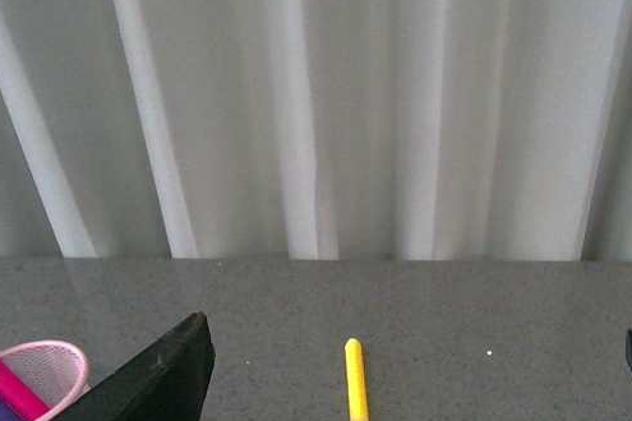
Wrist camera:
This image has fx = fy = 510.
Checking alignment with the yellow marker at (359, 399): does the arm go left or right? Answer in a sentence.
The lateral correction needed for the yellow marker at (359, 399) is to the left.
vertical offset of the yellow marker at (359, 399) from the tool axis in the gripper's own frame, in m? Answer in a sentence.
The TCP, moving up or down in gripper coordinates to center on the yellow marker at (359, 399), needs to go 0.291 metres down.
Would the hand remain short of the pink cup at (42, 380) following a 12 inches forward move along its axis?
no
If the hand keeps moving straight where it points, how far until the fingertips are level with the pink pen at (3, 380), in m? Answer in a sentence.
The pink pen at (3, 380) lies ahead of the gripper tips, along the gripper axis, by 0.175 metres.
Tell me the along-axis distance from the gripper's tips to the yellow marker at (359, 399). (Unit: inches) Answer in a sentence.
In the gripper's forward direction, the gap from the tips to the yellow marker at (359, 399) measures 9.0 inches.
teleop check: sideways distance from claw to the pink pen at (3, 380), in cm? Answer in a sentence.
With respect to the gripper tips, the lateral displacement of the pink pen at (3, 380) is 27.0 centimetres left.
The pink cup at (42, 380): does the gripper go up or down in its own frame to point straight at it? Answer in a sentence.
For pointing at the pink cup at (42, 380), the required vertical shift in the tool frame is down.
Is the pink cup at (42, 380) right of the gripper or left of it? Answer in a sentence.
The side of the gripper that the pink cup at (42, 380) is on is the left.
